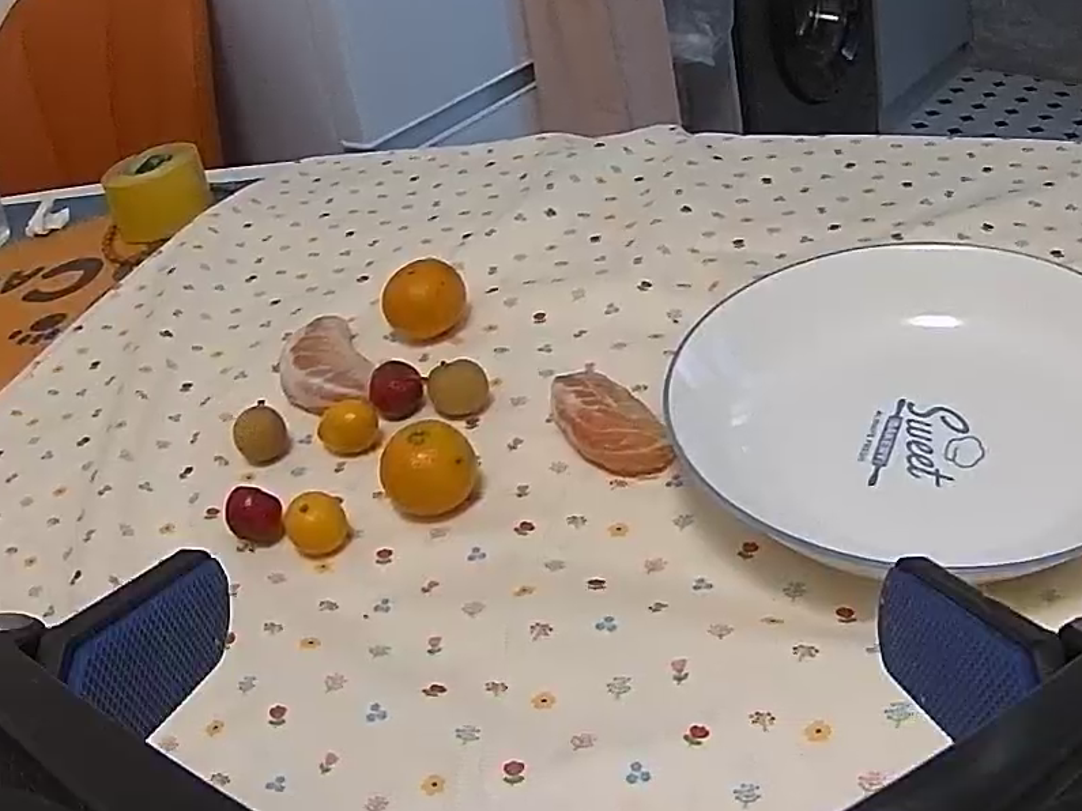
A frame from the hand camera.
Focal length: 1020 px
When a scanner sweeps this picture from top to bottom, does it reach the yellow tape roll at column 153, row 191 later than the orange at column 433, row 467?
Answer: No.
Suppose wrapping paper unrolled sideways across the frame reached the orange at column 433, row 467 first and the yellow tape roll at column 153, row 191 second. Which edge, right or left, did it start at?
Answer: Right.
To slide the plate at column 984, row 411 away from the centre of the photo, which side of it should you push on, left or right?
Answer: Left.
